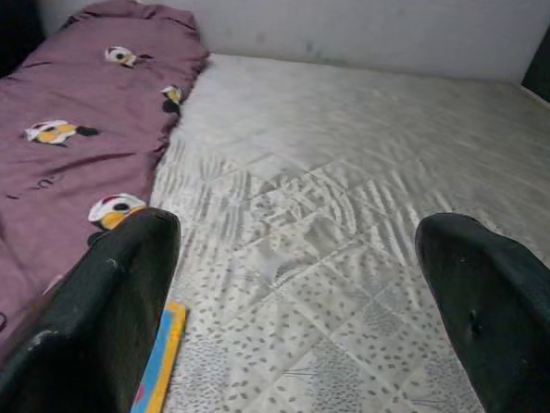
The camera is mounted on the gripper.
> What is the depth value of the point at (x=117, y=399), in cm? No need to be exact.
approx. 7 centimeters
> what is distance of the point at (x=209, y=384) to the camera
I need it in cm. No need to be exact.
approx. 42 centimeters
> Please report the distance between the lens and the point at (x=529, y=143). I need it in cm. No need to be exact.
approx. 103 centimeters
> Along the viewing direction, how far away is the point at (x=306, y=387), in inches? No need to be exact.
approx. 17 inches
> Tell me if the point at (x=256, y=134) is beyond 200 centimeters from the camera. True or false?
false
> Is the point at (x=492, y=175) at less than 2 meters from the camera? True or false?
true
